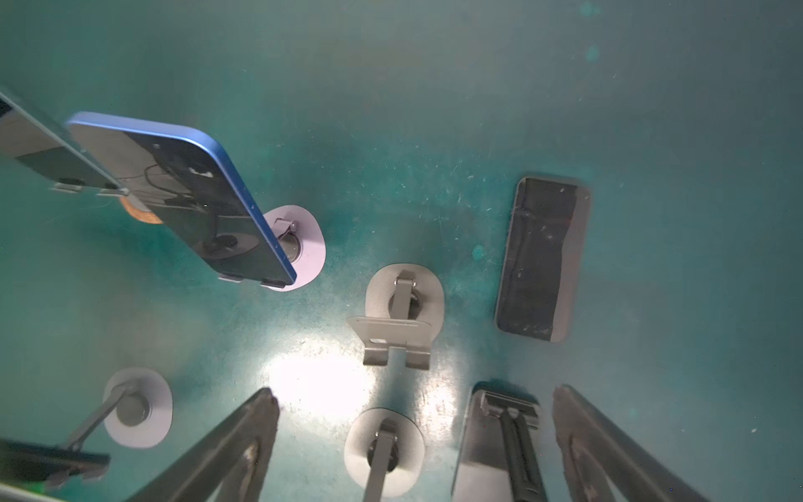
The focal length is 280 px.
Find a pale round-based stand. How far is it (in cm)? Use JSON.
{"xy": [304, 252], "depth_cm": 30.1}
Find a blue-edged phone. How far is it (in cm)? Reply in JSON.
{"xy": [182, 195], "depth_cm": 16.2}
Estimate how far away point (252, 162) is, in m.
0.308
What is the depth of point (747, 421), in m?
0.270
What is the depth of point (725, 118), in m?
0.272
